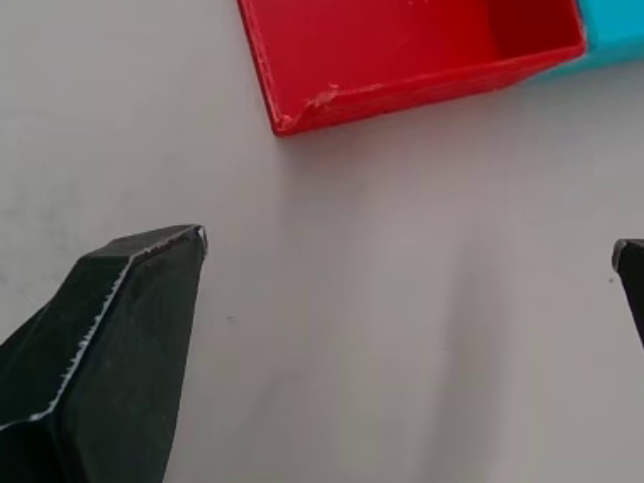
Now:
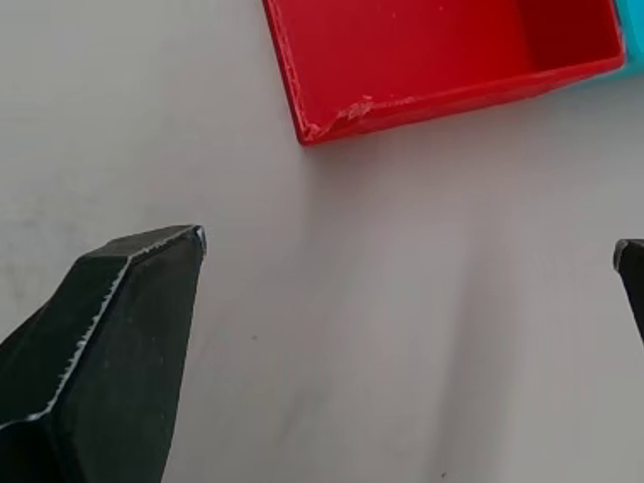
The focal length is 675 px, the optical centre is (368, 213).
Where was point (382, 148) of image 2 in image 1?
[354, 137]
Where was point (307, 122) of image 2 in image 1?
[280, 113]
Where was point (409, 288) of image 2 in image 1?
[383, 272]
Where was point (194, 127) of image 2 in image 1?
[170, 119]
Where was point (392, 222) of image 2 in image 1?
[365, 209]
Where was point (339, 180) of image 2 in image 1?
[313, 168]
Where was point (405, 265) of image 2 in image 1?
[379, 249]
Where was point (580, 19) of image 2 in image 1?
[543, 10]
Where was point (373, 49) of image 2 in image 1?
[344, 43]
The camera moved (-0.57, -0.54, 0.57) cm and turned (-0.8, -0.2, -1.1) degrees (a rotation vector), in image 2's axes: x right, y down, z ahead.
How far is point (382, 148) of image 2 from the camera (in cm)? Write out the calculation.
Same point in image 1: (354, 137)
Lens distortion: small
Without the rotation = (354, 137) rotated by (0.8, 0.2, 1.1) degrees = (358, 127)
Shift in x = 358 − 382 = -24 px
Pixels from centre = 358 − 368 = -10 px
Depth = (focal length × move right − pixels from centre × move ahead) ÷ shift = (675 × (-0.57) − (-10) × 0.57) ÷ (-24) = (-384.75 − (-5.7)) ÷ (-24) = -379.05 ÷ (-24) = 15.8 cm
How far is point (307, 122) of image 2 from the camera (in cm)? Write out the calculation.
Same point in image 1: (280, 113)
Lens distortion: small
Without the rotation = (280, 113) rotated by (0.8, 0.2, 1.1) degrees = (284, 102)
Shift in x = 284 − 307 = -23 px
Pixels from centre = 284 − 368 = -84 px
Depth = (focal length × move right − pixels from centre × move ahead) ÷ shift = (675 × (-0.57) − (-84) × 0.57) ÷ (-23) = (-384.75 − (-47.88)) ÷ (-23) = -336.87 ÷ (-23) = 14.6 cm
